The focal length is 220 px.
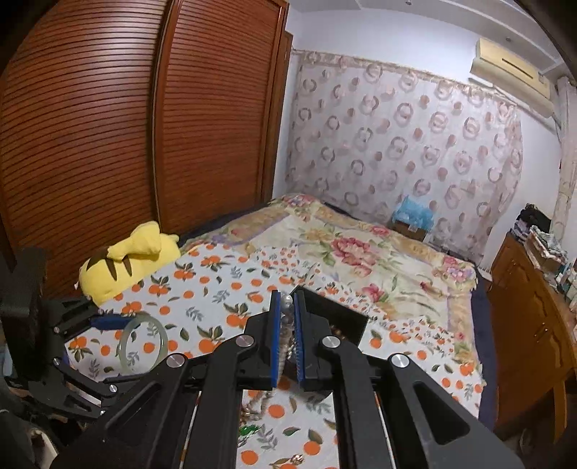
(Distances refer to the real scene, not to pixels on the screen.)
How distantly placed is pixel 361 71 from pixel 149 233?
6.866 ft

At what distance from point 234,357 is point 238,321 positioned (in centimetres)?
30.5

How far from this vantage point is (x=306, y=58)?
166.1 centimetres

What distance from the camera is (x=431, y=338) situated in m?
0.637

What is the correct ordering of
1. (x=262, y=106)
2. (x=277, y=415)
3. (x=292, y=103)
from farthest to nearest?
1. (x=292, y=103)
2. (x=262, y=106)
3. (x=277, y=415)

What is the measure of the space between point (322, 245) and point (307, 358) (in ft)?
3.536

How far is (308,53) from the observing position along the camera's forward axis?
1623 mm

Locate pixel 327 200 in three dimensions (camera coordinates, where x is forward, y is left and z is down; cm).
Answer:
(222.9, -40.8, -44.6)

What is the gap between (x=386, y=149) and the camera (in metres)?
1.721

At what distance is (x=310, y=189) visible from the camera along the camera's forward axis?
7.477 feet

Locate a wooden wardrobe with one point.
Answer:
(108,126)

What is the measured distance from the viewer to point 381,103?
155.7cm

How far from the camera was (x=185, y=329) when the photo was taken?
319 mm

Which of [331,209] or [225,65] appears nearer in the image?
[225,65]

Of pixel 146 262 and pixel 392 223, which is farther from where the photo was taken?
pixel 392 223

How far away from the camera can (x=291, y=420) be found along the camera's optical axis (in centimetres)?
22.1

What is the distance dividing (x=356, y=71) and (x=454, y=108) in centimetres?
94.7

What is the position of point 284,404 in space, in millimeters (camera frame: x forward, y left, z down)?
(240, 4, 215)
